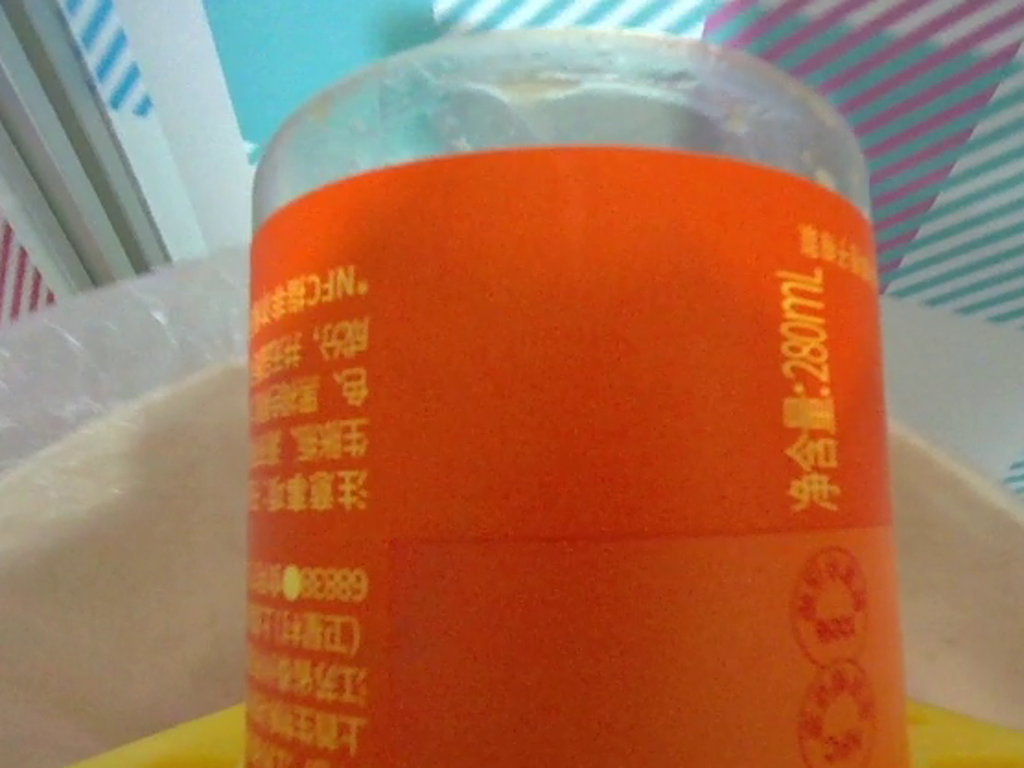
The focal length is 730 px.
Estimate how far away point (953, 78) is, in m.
0.209
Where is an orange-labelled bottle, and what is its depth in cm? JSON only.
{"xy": [571, 516], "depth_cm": 5.0}
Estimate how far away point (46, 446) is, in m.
0.138
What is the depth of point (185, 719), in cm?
20.7
